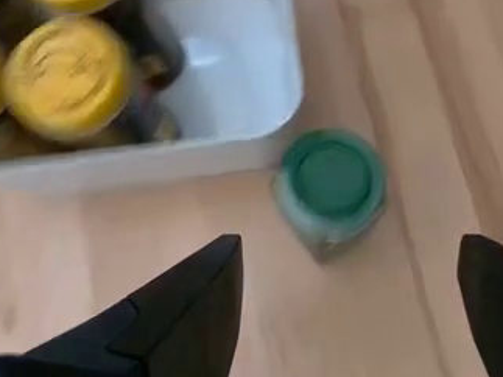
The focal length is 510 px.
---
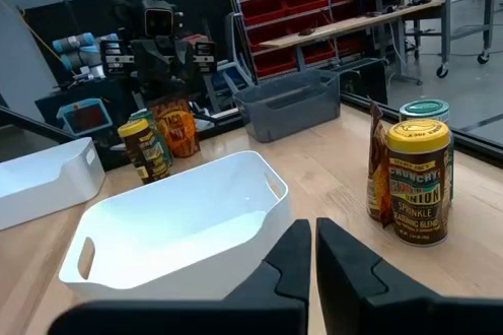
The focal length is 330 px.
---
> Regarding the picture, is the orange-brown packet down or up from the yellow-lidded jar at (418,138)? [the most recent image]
down
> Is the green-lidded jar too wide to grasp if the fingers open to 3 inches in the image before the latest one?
no
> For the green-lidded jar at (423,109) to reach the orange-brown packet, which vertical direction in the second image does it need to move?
down
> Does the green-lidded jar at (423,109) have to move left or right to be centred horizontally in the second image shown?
left
